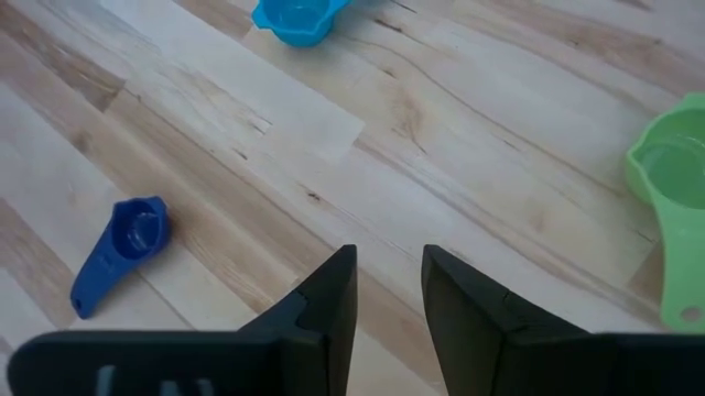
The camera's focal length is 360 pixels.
Question: Which side of the image centre has room free of the green cup located at <666, 154>, right or left?
Answer: Left.

Question: If you convert top-origin pixel y to y-up coordinates using y' = height - y, which has the larger y', the blue cup located at <297, 18> or the green cup located at <666, 154>?
Answer: The blue cup.

Question: From the camera's view, to sweep the green cup located at <666, 154> away from the gripper, do you sweep to the right?
Answer: Yes.

Question: With a gradient filter shading the upper part of the frame, which of the blue cup located at <297, 18> or the green cup located at <666, 154> receives heavier shading?
Answer: The blue cup.

